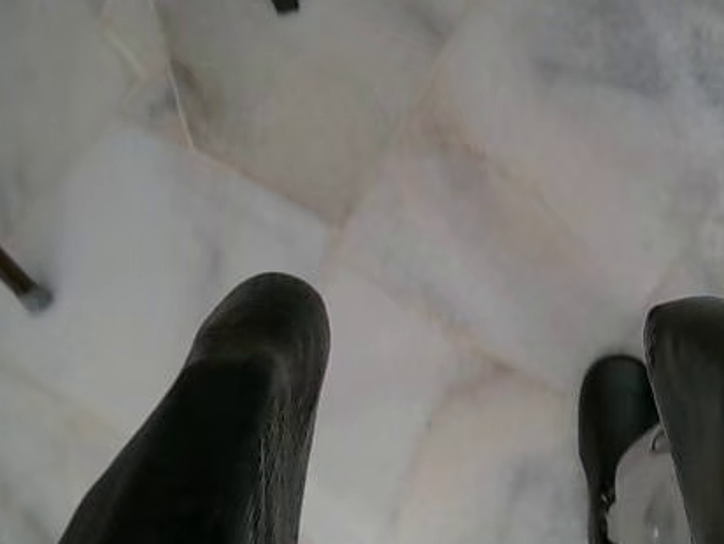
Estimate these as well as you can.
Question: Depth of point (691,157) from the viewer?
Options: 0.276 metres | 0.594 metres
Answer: 0.594 metres

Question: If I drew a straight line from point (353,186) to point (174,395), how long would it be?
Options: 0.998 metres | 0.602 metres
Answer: 0.602 metres

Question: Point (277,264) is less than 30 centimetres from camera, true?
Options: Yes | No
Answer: No

